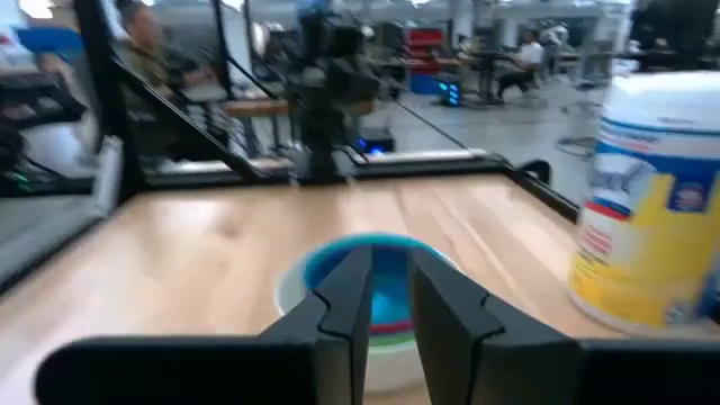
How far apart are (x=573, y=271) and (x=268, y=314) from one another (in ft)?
0.99

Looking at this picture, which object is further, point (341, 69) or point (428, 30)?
point (428, 30)

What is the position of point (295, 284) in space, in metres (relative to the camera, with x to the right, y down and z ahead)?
(-0.054, 0.070, 0.310)

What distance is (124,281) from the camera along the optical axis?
41.5 cm

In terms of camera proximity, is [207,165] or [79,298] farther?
[207,165]

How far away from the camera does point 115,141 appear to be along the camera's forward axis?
2.101 feet

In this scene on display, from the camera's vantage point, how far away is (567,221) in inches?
20.60

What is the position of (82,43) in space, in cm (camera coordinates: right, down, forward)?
(-44.5, -25.5, 58.1)

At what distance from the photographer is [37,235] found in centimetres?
52.5

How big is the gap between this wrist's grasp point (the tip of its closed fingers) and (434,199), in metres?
0.52

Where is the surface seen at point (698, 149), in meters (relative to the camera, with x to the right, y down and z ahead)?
(0.233, -0.036, 0.247)

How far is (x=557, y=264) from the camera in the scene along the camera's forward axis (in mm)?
418

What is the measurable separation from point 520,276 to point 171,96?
2.06m

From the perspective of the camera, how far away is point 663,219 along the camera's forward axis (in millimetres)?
271

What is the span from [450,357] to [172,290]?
15.74 inches

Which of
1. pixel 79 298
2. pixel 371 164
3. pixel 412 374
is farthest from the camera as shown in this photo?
pixel 371 164

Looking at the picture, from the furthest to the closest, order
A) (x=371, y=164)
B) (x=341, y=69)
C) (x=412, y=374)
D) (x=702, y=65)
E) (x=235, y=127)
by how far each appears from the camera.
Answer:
(x=702, y=65)
(x=235, y=127)
(x=371, y=164)
(x=341, y=69)
(x=412, y=374)

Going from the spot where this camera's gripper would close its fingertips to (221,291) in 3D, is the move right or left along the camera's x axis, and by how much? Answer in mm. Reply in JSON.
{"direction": "left", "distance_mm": 159}

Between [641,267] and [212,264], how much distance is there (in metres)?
0.44

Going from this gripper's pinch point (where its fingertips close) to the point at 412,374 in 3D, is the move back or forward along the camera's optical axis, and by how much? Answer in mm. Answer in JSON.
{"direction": "forward", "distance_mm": 154}

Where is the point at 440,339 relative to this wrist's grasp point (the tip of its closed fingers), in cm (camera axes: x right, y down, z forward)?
(0.6, 1.0, -3.4)

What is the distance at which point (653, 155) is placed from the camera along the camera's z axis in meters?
0.26

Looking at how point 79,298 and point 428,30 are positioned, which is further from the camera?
point 428,30

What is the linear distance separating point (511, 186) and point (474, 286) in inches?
25.59

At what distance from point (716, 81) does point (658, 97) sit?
0.110 feet

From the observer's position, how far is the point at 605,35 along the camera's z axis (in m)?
5.02

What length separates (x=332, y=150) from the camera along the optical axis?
0.70 metres
